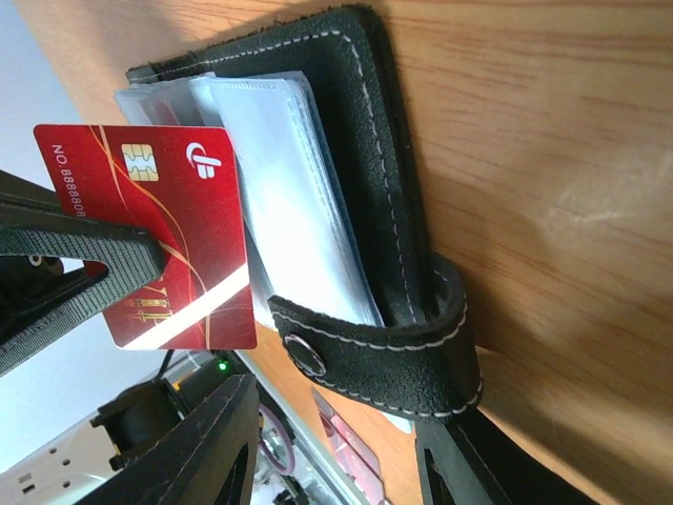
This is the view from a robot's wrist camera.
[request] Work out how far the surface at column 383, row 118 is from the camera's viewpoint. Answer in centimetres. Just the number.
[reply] 6.0
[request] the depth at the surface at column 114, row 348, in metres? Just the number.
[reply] 0.719
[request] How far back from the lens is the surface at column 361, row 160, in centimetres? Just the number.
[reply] 6.8
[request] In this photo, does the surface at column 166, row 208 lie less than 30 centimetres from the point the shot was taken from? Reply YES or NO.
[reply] YES.
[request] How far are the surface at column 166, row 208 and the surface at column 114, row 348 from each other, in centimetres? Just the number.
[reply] 70.8
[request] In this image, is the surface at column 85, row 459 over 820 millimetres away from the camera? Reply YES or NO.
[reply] NO.
